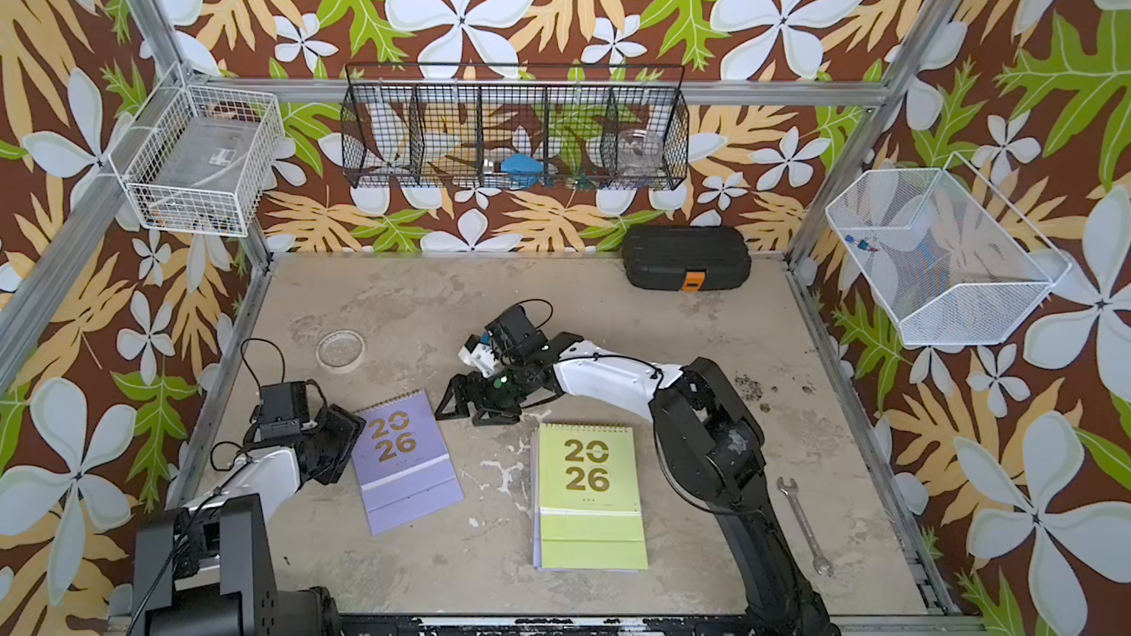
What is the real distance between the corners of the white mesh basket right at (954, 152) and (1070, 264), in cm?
24.9
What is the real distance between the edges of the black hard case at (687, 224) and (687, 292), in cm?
16.8
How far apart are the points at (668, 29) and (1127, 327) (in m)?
0.676
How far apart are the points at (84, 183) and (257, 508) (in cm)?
54.7
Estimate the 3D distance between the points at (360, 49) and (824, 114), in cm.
82.1
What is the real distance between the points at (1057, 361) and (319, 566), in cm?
100.1
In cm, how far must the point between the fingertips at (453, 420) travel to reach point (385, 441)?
12.1
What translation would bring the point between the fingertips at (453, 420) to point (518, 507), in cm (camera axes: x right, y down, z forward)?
10.8, 12.7, -5.7
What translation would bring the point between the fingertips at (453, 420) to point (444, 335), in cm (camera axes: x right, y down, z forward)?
-3.2, -13.8, 16.2
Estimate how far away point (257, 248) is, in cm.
122.6
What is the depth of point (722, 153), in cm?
107.6
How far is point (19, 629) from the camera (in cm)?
62.9
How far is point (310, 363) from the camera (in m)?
1.055
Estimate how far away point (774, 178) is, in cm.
111.5
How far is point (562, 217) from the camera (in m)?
1.193
